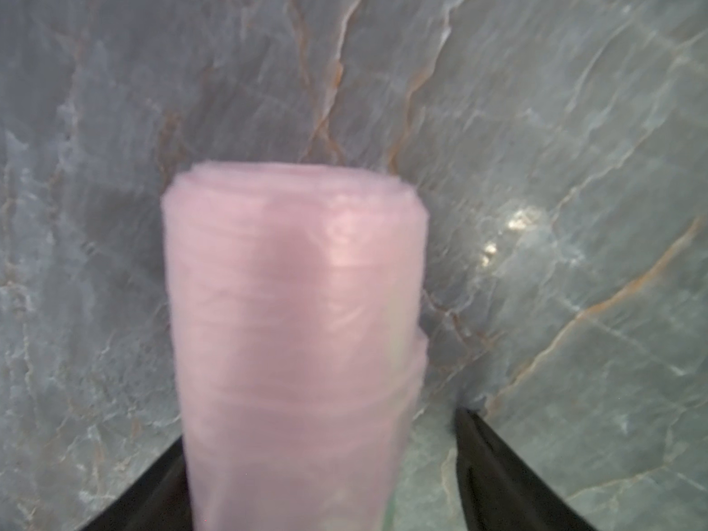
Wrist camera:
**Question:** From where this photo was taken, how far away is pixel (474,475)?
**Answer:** Approx. 3.2 inches

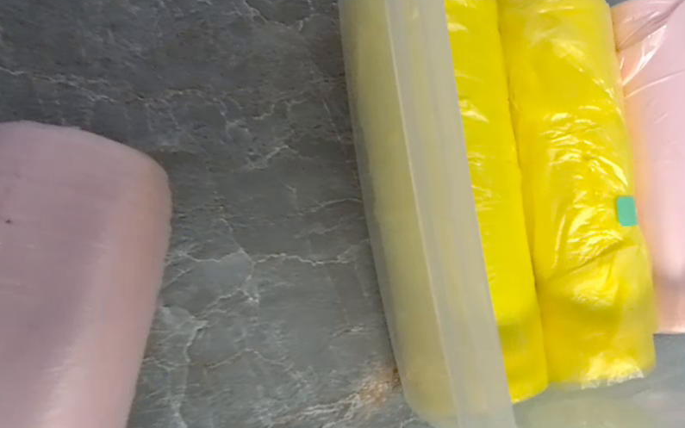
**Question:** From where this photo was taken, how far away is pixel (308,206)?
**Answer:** Approx. 8.5 inches

